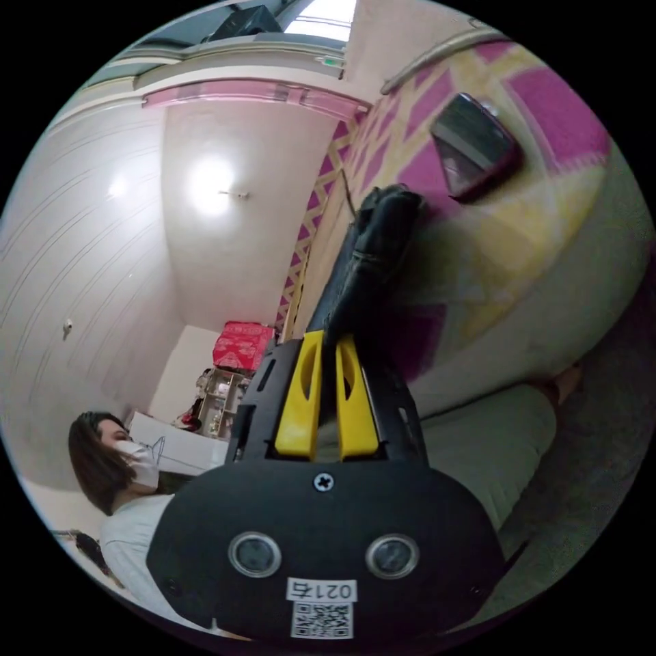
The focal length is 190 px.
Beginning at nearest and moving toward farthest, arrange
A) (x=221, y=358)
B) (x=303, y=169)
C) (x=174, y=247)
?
(x=303, y=169), (x=174, y=247), (x=221, y=358)

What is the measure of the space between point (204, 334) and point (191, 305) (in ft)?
2.584

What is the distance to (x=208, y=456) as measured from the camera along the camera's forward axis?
2.245 meters

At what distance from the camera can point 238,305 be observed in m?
3.483

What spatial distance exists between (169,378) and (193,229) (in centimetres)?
292.1

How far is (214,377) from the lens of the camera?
3417mm

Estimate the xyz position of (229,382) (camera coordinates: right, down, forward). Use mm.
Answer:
(-2034, 1002, 3530)

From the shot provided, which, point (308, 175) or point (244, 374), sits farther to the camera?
point (244, 374)

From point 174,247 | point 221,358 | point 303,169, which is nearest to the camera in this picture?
point 303,169

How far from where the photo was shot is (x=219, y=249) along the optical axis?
2.480 m

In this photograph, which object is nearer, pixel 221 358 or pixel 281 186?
pixel 281 186

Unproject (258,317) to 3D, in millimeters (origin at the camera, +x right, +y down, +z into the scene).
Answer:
(-1436, -314, 3744)

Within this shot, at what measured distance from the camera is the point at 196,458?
2158 mm

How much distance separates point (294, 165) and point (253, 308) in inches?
102.06

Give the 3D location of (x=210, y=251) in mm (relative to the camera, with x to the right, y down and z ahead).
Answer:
(-1854, -1258, 2501)

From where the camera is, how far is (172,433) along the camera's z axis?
86.97 inches

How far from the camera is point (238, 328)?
3.761 metres

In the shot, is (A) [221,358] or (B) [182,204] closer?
(B) [182,204]

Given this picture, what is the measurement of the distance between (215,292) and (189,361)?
163.5 cm

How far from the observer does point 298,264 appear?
2.726 m

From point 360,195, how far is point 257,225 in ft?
7.203

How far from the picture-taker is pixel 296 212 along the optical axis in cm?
209.5

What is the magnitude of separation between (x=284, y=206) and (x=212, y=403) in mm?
3592
